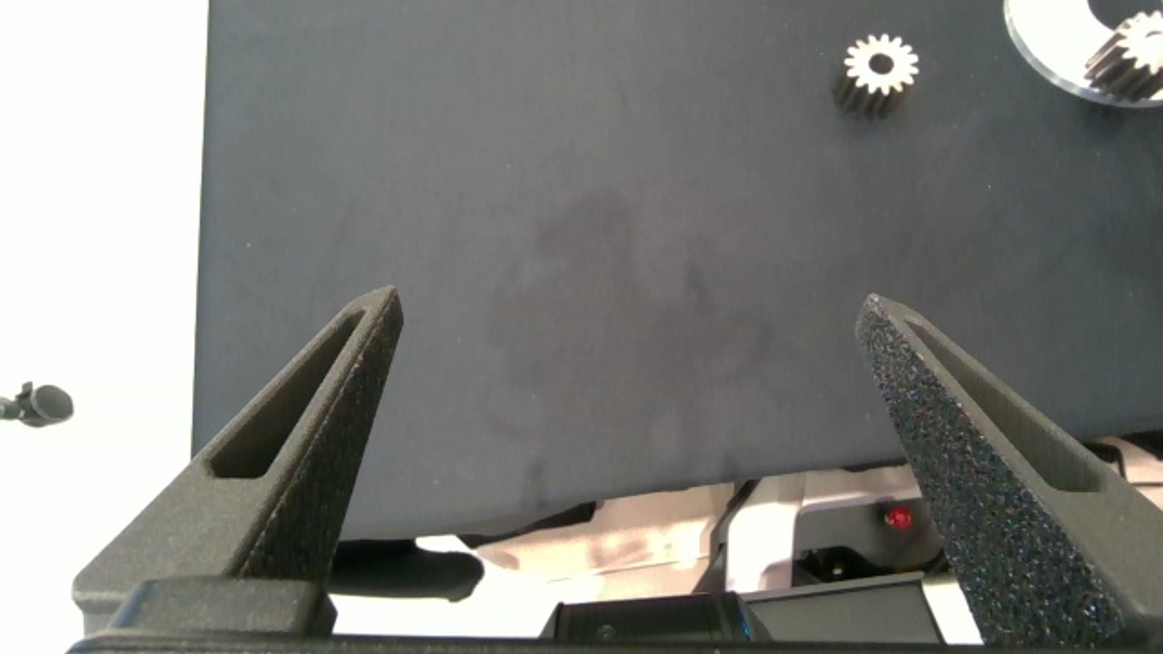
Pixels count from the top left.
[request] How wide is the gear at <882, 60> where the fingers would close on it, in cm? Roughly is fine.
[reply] 4 centimetres.
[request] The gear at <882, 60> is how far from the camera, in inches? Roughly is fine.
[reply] 14 inches.
